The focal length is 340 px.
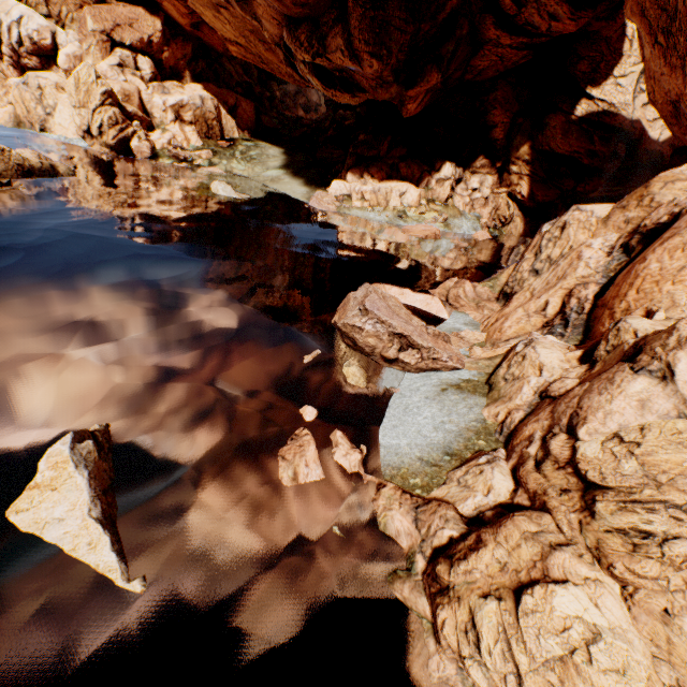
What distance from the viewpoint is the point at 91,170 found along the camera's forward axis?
1281 inches

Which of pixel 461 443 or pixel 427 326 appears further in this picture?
pixel 427 326

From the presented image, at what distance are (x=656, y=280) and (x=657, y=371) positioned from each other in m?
4.47

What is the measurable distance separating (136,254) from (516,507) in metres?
20.0

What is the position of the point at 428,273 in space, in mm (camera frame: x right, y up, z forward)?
(6172, 5085, 24844)

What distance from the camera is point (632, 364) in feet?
23.9

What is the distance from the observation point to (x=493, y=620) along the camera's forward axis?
5.24m

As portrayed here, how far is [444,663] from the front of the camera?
5750 millimetres

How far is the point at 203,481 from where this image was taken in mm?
8070

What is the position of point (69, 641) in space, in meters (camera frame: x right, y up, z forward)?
(-4.31, -4.68, 5.39)

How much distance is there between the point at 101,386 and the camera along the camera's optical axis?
995cm

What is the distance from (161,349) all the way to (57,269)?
8.06 metres

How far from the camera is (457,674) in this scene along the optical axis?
5.81 m

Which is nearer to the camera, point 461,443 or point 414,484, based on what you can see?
point 414,484

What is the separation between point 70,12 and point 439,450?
74.6m

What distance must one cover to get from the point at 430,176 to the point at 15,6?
58.5 metres

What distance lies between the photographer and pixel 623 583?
216 inches

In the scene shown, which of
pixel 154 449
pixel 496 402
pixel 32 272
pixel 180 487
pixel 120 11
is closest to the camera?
pixel 180 487

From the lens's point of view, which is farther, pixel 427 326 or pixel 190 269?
pixel 190 269

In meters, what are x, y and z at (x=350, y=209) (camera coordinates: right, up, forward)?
(0.78, 14.85, 38.16)

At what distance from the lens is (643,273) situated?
9.97 meters

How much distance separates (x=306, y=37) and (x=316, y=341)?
3204 centimetres

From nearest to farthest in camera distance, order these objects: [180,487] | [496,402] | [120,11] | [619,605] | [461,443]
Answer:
[619,605] < [180,487] < [461,443] < [496,402] < [120,11]
